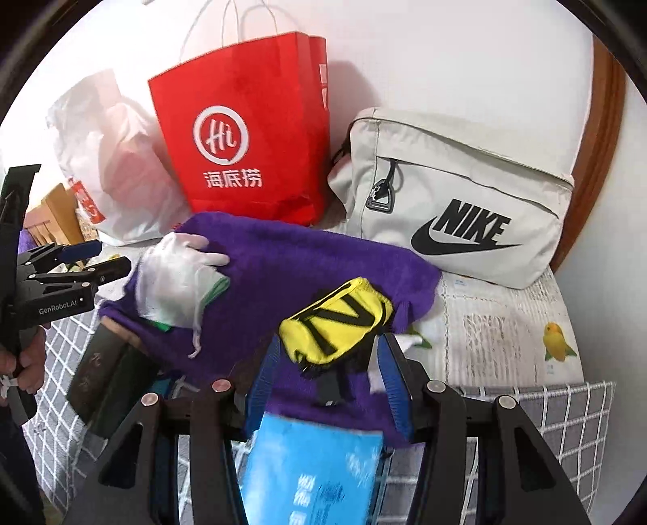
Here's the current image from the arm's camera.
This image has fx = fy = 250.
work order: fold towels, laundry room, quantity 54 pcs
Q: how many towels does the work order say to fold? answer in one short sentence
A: the work order says to fold 54 pcs.
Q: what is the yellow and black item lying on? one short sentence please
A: it's lying on the purple cloth.
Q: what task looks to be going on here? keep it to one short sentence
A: someone seems to be using grippers to pick up or sort a pile of bags and small items.
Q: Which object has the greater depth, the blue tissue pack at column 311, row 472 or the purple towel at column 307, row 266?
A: the purple towel
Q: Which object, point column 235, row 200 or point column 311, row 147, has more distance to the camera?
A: point column 235, row 200
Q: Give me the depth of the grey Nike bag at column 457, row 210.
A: 24.5 centimetres
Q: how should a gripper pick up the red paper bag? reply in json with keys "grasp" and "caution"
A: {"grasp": "pinch the handles at the top and lift straight up", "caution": "don't squeeze the sides hard, the paper can crumple or tear"}
